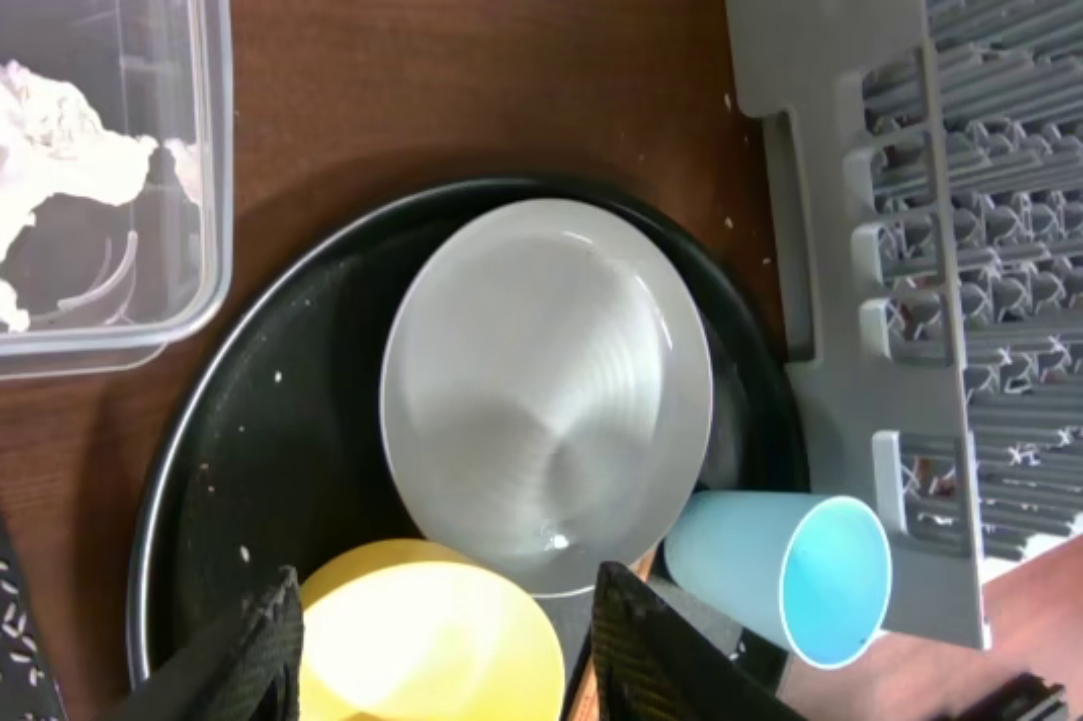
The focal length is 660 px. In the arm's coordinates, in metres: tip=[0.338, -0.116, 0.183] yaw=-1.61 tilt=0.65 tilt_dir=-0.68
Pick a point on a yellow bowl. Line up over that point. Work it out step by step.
Yellow bowl: pixel (432, 645)
Spot straight below the gripper: (256, 468)
Gap right in the picture ≈ 0.071 m
Gap up in the picture ≈ -0.075 m
Picture right, in the arm's axes = (cos(yaw), sin(yaw)) = (cos(-1.61), sin(-1.61)) = (-0.039, -0.999)
Picture up, in the arm's axes = (-sin(yaw), cos(yaw)) = (0.999, -0.039)
Move = gap right * picture right + gap up * picture up = 0.071 * (-0.039, -0.999) + (-0.075) * (0.999, -0.039) = (-0.078, -0.068) m
New position = tip + move = (0.338, -0.116) + (-0.078, -0.068) = (0.260, -0.184) m
Distance to move = sqrt((-0.078)^2 + (-0.068)^2) = 0.103 m
Lined up before the move (within 0.02 m)? 0.103 >= 0.02, so no
